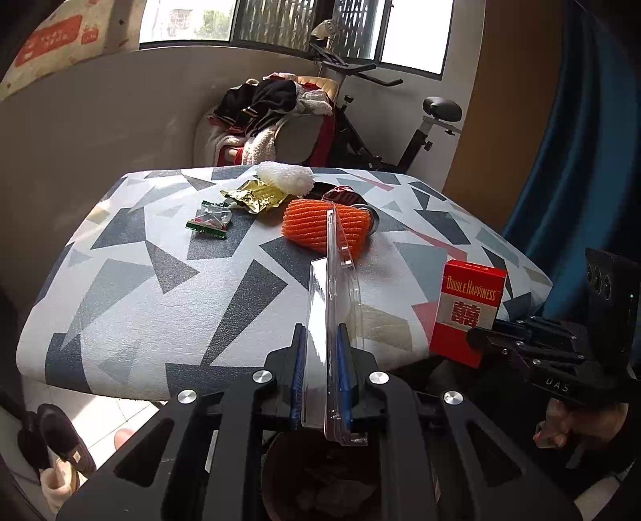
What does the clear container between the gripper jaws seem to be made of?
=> Transparent plastic
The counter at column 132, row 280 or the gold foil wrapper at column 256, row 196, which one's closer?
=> the counter
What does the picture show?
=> A gripper holds a clear plastic case in front of a table with a geometric-patterned cover, a red box and a few small items, with an exercise bike and a pile of clothes by the window behind.
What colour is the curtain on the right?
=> Blue
